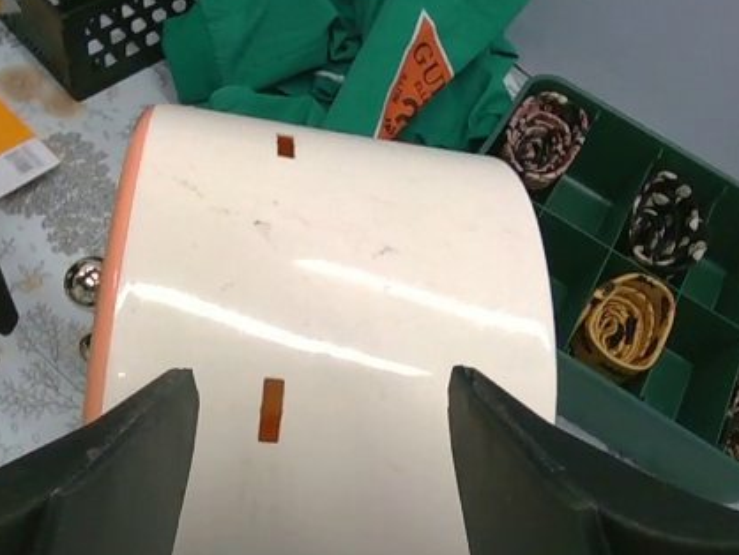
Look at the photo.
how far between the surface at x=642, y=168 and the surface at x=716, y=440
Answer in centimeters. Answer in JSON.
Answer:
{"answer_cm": 23.5}
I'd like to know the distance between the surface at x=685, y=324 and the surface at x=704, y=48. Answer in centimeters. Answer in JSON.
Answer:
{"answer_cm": 23.4}
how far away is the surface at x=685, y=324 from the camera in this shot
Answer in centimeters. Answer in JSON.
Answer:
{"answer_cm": 55.2}
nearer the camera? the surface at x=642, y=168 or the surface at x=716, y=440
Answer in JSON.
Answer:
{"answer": "surface at x=716, y=440"}
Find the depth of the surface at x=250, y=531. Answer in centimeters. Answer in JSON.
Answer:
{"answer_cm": 24.6}
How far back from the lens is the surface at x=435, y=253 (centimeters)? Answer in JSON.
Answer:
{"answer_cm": 27.1}
